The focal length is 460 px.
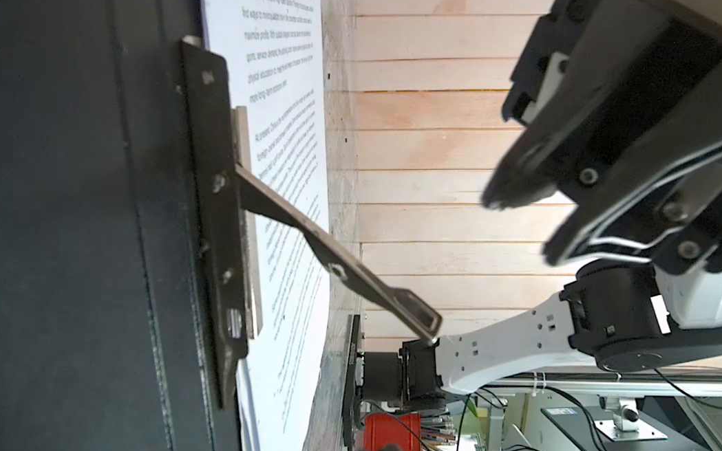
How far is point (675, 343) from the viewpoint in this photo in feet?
1.33

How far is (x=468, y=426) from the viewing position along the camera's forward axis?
105.2 cm

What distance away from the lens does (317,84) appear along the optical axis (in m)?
0.31

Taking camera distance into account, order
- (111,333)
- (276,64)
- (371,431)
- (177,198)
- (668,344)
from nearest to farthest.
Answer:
(111,333) < (177,198) < (276,64) < (668,344) < (371,431)

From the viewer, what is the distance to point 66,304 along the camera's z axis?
7.4 cm

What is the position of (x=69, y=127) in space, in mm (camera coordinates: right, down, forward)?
(-45, -14, 73)

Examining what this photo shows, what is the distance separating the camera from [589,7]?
5.97 inches

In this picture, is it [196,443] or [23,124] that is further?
[196,443]

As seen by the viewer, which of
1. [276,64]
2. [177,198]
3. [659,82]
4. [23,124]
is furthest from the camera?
[276,64]

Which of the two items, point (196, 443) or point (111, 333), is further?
point (196, 443)

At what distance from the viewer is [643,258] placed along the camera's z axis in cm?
16.1

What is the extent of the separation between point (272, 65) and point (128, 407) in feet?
0.43

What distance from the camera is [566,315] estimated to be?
0.47m

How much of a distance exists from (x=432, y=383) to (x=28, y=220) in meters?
0.57

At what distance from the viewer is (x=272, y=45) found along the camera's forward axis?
184mm

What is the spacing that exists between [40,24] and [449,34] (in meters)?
0.81

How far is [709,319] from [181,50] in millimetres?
457

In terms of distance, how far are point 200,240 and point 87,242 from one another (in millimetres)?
46

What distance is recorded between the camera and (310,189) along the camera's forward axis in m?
0.29

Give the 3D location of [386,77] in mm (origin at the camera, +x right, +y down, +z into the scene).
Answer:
(46, -250, 822)

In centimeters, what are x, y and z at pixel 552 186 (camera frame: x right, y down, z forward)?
(6.1, -1.2, 14.4)

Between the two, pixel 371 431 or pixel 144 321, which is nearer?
pixel 144 321

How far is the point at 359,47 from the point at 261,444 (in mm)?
728
